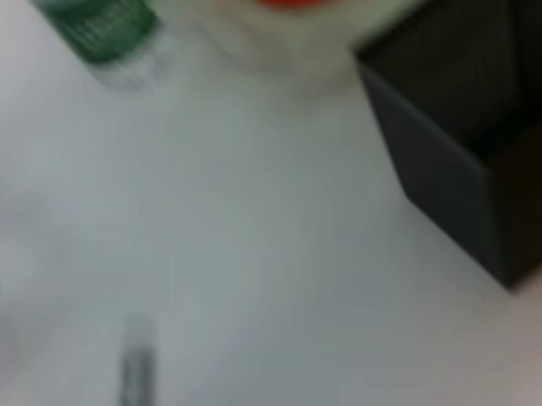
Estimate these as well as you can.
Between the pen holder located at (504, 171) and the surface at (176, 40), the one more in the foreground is the pen holder located at (504, 171).
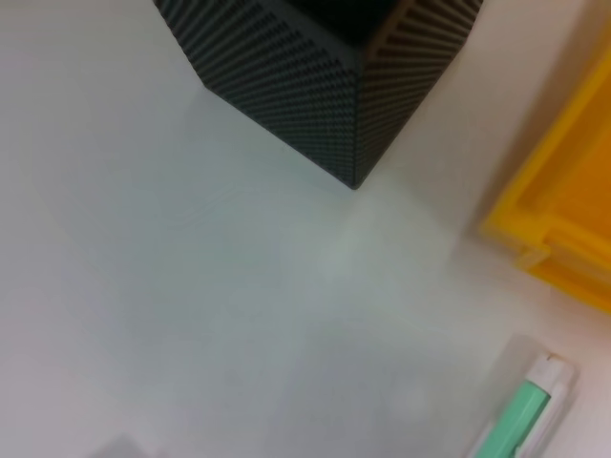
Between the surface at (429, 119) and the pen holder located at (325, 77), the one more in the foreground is the pen holder located at (325, 77).
